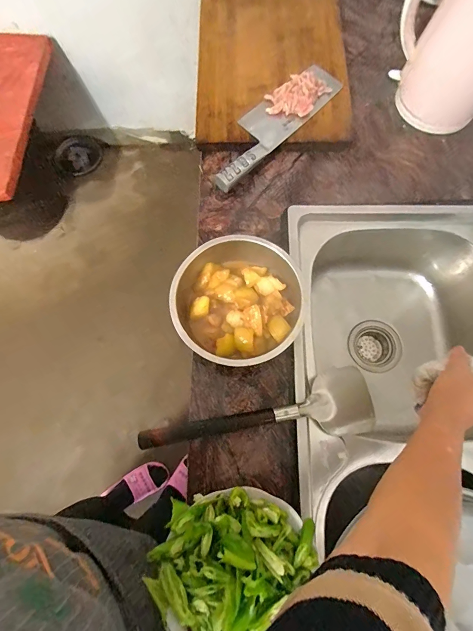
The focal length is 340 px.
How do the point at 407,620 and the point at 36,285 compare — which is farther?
the point at 36,285

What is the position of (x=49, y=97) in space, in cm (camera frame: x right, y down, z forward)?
(-72.0, -83.5, 131.5)

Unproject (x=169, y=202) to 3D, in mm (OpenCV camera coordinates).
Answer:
(-287, -480, 1459)

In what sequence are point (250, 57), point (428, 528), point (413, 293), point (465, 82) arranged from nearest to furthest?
point (428, 528)
point (465, 82)
point (250, 57)
point (413, 293)

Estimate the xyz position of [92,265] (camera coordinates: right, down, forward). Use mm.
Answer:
(-593, -204, 1405)

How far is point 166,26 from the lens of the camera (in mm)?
1199

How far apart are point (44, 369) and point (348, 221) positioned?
1.249 metres

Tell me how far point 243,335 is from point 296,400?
0.125 meters

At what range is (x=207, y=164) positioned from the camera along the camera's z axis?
62.7 centimetres

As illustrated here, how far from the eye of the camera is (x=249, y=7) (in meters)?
0.663

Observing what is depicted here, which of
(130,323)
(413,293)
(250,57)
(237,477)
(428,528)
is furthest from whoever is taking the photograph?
(130,323)

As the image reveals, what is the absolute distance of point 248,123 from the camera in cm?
61.7

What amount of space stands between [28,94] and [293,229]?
969mm

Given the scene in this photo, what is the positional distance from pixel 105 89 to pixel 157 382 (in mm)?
1186

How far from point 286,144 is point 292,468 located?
54.2 cm

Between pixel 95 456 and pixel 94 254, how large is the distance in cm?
78.2

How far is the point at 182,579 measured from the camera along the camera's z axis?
418 millimetres

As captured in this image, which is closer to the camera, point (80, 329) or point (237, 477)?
point (237, 477)

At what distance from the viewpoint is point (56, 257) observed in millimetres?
1412

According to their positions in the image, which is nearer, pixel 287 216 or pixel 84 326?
pixel 287 216

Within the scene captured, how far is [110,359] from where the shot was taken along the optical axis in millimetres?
1322

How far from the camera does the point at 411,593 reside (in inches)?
9.38

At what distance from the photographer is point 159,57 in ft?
4.232
